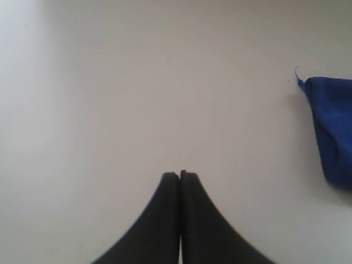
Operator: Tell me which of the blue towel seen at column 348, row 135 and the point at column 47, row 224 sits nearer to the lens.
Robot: the point at column 47, row 224
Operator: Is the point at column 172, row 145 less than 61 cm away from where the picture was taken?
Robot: yes
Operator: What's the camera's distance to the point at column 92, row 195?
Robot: 26.1 cm
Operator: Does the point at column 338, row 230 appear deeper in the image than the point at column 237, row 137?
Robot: no
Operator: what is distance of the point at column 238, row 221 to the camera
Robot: 26.0 cm
